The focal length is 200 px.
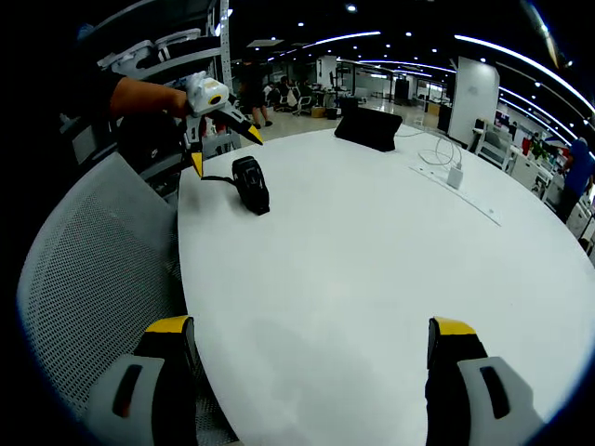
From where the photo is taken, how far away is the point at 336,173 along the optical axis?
1.493 feet

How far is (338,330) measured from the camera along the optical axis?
18.9cm

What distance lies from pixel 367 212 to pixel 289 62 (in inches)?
253.05

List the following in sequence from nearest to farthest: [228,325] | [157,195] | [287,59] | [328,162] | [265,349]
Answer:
1. [265,349]
2. [228,325]
3. [157,195]
4. [328,162]
5. [287,59]

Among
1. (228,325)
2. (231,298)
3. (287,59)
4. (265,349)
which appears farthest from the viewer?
(287,59)

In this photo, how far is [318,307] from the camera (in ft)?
0.70

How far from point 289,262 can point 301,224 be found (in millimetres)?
79

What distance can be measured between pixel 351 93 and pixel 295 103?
1742 mm

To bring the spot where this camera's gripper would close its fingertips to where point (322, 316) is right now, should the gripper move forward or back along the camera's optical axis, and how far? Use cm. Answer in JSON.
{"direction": "forward", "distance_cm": 7.8}

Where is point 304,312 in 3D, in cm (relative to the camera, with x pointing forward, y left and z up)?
(20.8, 0.1, -9.5)

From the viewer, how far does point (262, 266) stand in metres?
0.26

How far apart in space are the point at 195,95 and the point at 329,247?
35.2cm

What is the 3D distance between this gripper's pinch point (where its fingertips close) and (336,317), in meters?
0.09

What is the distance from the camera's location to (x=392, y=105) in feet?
14.81

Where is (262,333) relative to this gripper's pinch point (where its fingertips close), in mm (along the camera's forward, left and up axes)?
(64, 50, -53)

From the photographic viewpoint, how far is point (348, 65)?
4.41 m

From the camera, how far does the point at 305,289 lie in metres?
0.23

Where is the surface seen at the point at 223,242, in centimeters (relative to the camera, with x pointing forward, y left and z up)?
(29.5, 13.0, -2.4)

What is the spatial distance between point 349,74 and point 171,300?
21.691ft

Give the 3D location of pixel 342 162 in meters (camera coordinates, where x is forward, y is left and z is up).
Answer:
(0.506, -0.101, 0.177)

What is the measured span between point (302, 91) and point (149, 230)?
17.658 ft

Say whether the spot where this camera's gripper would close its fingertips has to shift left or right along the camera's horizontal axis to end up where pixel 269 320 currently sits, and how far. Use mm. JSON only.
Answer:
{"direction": "left", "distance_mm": 44}

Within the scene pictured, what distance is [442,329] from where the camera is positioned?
7.8 cm

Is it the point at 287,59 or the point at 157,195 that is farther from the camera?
the point at 287,59

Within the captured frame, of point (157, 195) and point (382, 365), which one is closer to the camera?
point (382, 365)

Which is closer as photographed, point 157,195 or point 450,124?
point 157,195

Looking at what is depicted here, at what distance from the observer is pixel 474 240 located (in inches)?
10.59
